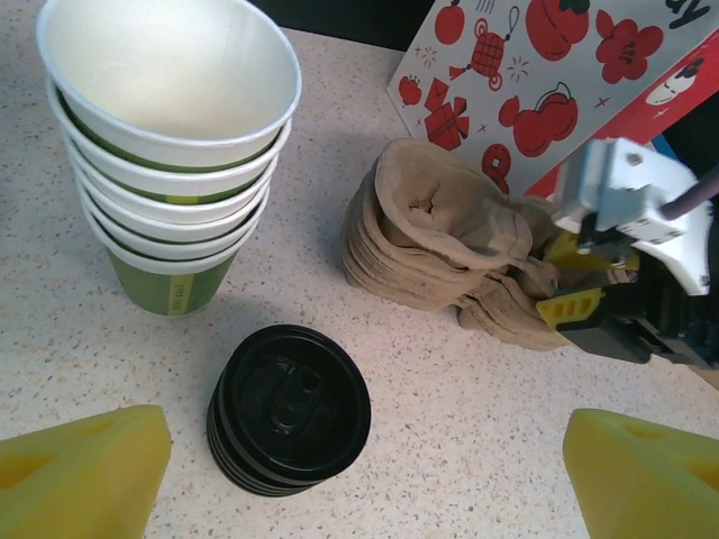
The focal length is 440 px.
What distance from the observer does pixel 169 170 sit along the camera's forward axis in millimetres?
154

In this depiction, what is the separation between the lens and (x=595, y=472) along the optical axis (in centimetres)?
8.2

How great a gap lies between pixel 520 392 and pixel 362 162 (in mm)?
266

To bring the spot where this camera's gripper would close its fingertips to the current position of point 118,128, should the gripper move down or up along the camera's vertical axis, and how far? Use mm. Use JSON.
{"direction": "up", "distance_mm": 78}

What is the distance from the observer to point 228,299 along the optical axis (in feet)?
1.073

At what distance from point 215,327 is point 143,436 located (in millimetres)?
237

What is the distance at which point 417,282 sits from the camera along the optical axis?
0.301m

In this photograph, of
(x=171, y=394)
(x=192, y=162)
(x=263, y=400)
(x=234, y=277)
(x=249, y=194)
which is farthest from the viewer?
(x=234, y=277)

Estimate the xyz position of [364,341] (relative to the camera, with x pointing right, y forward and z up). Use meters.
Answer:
(0.004, 0.352, -0.059)

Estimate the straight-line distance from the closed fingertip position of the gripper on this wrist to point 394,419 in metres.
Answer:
0.253

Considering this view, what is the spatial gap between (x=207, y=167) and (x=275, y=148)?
3.2cm

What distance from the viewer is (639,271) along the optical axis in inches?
9.07

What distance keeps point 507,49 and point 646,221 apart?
0.817 ft

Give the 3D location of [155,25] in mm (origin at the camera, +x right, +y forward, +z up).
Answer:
(-85, 181, 102)

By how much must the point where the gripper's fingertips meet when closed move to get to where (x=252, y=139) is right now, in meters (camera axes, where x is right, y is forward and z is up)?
(-0.039, 0.062, 0.080)

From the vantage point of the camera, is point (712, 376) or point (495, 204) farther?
point (712, 376)

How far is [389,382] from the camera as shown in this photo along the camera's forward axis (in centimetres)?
34.5

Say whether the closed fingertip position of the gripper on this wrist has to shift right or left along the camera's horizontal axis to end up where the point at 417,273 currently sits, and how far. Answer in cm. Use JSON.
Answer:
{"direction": "right", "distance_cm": 3.7}

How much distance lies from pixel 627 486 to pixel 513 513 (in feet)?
1.016

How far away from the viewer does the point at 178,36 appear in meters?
0.186

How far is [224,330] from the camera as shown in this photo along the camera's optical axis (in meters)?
0.315

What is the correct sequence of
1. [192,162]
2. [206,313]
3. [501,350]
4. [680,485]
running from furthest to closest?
[501,350], [206,313], [192,162], [680,485]

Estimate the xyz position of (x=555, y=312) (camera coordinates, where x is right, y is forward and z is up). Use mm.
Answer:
(126, 281, -28)

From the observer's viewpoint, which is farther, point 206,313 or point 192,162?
point 206,313

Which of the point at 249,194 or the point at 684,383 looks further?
the point at 684,383

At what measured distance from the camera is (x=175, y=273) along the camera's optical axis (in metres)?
0.222

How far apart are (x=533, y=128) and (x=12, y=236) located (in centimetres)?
39.7
